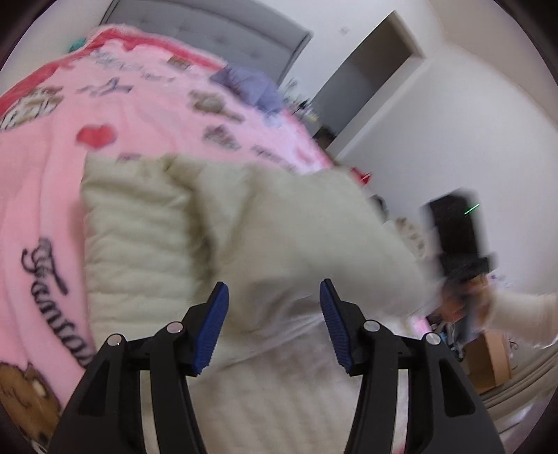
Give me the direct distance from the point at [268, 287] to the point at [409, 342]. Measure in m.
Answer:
0.103 m
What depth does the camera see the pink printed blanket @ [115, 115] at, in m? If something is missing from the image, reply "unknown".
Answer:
0.275 m
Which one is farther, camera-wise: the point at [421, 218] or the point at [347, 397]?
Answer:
The point at [421, 218]
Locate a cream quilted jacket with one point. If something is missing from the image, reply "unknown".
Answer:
[243, 223]
